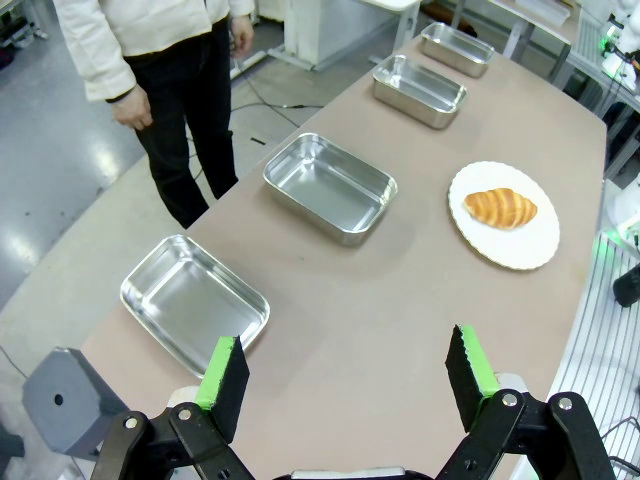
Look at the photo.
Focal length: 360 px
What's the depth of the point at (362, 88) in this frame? Relative to the camera, the point at (362, 88) sits at a depth of 72.5 centimeters.
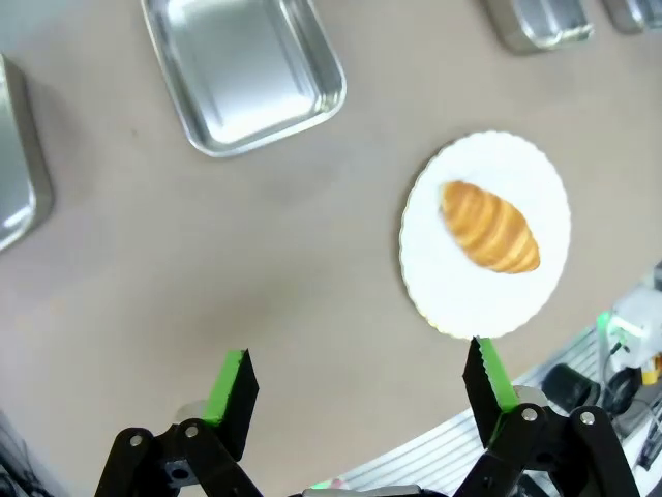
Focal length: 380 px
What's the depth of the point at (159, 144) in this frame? Relative to the camera, the point at (159, 144) sits at a depth of 29.7 centimeters.
